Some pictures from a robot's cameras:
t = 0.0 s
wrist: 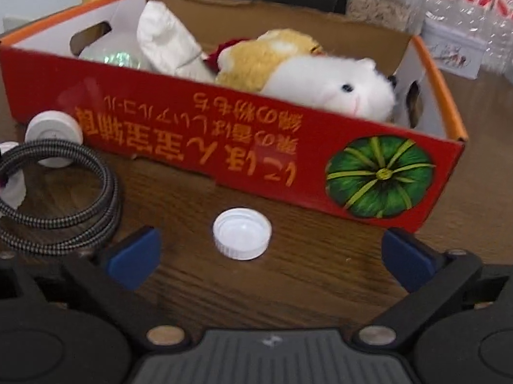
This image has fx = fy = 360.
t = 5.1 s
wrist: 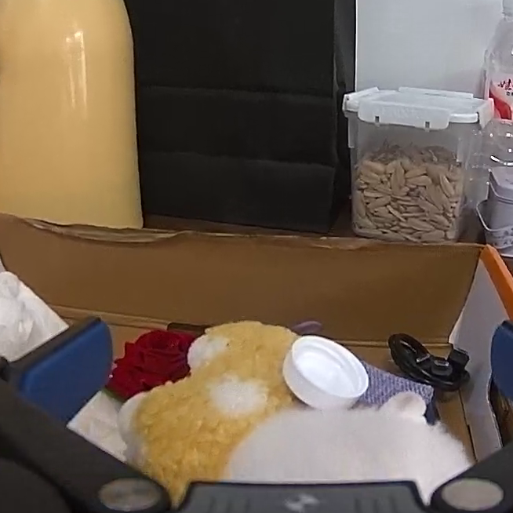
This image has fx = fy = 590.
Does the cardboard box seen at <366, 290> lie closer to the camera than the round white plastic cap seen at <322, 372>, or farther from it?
Farther
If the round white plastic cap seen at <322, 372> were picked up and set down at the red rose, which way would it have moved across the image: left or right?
Left
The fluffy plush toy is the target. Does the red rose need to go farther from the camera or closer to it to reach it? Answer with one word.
Closer
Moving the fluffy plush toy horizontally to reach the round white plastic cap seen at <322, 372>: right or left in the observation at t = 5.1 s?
Right
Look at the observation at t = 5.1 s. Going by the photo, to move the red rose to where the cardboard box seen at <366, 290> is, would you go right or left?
Right
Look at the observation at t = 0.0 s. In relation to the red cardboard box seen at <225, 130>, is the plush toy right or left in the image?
Right
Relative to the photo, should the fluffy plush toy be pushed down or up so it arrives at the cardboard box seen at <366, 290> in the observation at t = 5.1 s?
Up
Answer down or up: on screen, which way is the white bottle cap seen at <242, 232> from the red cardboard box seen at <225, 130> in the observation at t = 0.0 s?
Down
